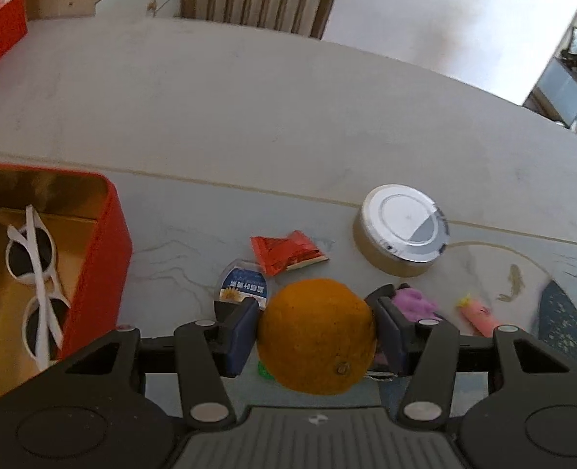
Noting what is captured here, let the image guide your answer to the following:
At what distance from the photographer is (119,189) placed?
0.275 metres

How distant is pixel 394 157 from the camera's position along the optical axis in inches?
13.90

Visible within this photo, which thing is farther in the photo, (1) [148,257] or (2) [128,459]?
(1) [148,257]

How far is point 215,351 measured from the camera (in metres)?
0.099

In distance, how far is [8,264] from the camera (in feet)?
0.667

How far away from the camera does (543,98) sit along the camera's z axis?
7.498 feet

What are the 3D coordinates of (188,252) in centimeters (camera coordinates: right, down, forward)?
(-7.2, 1.3, 25.5)

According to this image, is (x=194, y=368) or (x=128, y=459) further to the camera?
(x=194, y=368)

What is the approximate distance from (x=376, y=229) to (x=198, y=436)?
0.230 metres

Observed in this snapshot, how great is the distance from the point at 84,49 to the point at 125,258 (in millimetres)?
348

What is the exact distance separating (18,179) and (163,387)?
179 millimetres

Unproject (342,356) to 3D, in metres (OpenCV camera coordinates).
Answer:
(0.019, 0.045, 0.127)

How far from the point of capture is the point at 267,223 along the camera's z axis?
0.280 m

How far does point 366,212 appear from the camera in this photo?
274mm

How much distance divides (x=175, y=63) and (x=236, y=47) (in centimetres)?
8.6

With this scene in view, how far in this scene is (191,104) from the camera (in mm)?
348

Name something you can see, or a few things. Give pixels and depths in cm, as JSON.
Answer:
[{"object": "small blue-labelled cup", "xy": [242, 283], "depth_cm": 22.9}, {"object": "round silver-lidded tin", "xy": [401, 230], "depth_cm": 26.8}, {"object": "red snack packet", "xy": [288, 252], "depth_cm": 24.8}, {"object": "open red box", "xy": [101, 254], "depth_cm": 18.5}]
